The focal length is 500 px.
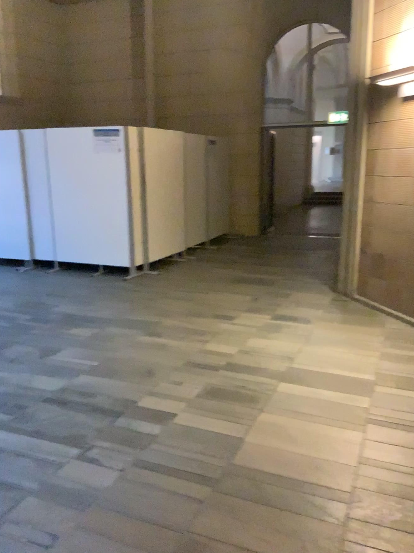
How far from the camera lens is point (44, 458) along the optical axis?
255 cm

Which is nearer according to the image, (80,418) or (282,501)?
(282,501)

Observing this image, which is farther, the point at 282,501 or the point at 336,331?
the point at 336,331

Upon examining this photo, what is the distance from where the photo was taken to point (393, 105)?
468cm

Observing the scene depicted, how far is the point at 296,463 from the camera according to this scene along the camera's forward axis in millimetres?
2527

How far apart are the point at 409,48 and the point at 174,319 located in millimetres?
3181

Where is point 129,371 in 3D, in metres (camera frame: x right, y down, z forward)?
(-0.56, 0.68, 3.62)

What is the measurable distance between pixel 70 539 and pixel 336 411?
170cm

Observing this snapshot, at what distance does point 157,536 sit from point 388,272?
12.0ft

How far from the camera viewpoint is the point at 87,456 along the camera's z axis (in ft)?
8.45

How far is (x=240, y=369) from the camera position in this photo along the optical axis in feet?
12.0

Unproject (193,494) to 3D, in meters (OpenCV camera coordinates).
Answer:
(-0.06, 0.99, 2.29)

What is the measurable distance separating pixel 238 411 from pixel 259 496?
0.80m

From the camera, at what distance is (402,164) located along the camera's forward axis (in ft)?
15.0

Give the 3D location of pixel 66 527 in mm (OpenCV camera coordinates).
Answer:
(-582, 1034, 2079)

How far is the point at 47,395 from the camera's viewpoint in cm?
326

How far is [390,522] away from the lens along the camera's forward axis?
212 cm

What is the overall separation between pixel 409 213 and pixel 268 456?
9.42ft

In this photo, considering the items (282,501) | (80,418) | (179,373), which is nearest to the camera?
(282,501)

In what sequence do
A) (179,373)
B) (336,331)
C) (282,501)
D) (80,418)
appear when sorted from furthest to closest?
(336,331), (179,373), (80,418), (282,501)

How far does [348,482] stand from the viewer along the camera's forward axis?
2378mm

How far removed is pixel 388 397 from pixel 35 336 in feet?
9.57

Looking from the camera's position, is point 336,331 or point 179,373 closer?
point 179,373
